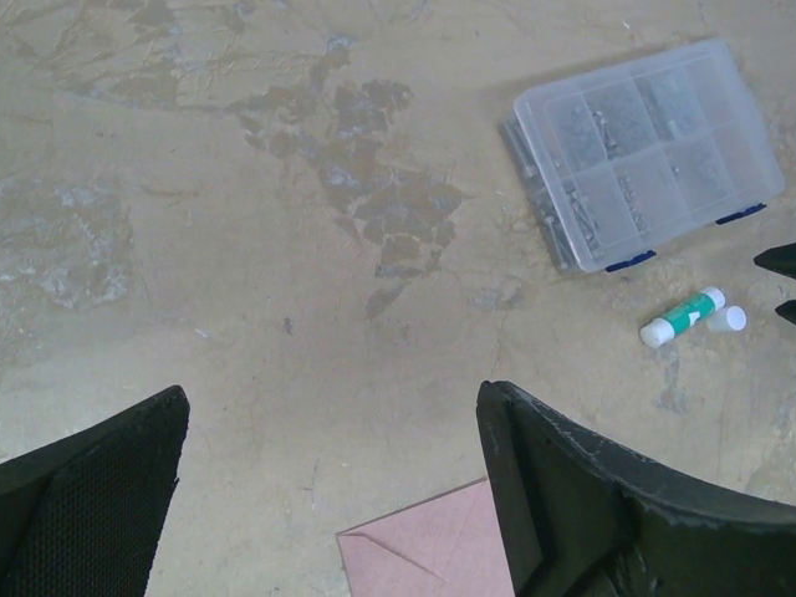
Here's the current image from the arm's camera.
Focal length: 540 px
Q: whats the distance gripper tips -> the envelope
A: around 24.4 cm
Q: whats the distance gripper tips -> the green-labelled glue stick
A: around 34.1 cm
